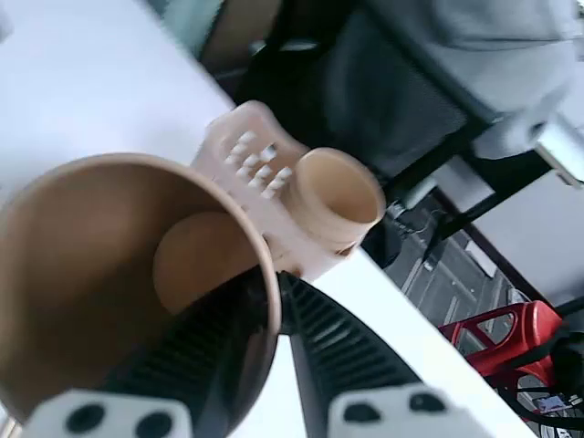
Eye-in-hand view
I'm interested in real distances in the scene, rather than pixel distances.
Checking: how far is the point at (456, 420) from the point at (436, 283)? 193.0 cm.
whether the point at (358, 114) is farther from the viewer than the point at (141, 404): Yes.
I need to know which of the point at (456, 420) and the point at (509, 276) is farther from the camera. The point at (509, 276).
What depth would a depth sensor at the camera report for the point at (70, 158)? 42.2 cm.
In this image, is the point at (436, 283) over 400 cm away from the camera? No.
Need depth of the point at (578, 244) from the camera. 212.0 cm.
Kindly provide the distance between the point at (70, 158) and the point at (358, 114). 54.0 cm.
